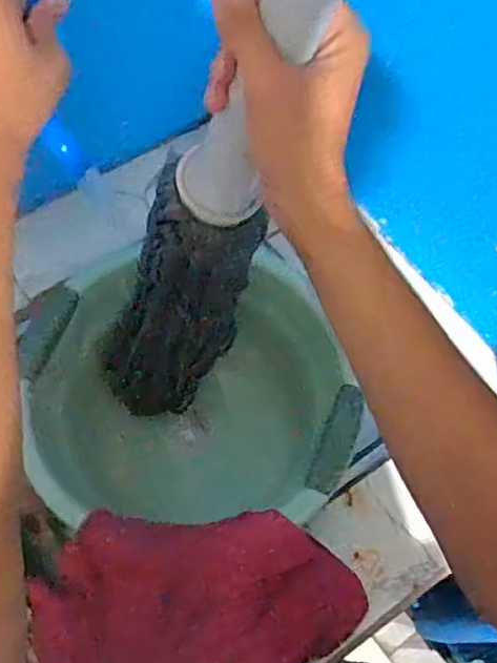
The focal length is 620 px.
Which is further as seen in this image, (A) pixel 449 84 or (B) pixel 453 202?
(B) pixel 453 202

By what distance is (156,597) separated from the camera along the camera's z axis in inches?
21.75

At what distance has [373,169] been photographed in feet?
2.421

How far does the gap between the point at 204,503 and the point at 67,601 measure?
0.741ft

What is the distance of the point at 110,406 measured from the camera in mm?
708

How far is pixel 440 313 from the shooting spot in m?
0.769

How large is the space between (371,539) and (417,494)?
28.3 centimetres

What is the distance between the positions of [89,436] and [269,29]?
510 mm

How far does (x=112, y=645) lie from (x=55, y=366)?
30.5cm

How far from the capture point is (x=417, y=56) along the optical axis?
0.620 meters

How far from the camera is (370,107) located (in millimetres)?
687

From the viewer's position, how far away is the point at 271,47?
312mm

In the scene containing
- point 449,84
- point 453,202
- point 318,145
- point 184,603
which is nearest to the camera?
point 318,145

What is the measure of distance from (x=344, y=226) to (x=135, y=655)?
0.430 metres

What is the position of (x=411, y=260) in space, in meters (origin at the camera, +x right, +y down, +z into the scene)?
(0.191, -0.081, 0.771)

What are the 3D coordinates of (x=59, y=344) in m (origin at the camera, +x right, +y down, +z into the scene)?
(-0.213, 0.015, 0.679)

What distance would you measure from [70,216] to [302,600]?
0.497 metres

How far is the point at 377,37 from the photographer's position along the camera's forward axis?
24.85 inches

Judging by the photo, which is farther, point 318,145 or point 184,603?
point 184,603

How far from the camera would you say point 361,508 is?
63.2 cm

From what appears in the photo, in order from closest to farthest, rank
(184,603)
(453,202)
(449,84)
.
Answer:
(184,603) → (449,84) → (453,202)

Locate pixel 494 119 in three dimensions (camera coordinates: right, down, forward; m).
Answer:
(0.217, -0.187, 0.602)

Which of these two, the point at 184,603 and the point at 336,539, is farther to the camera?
the point at 336,539
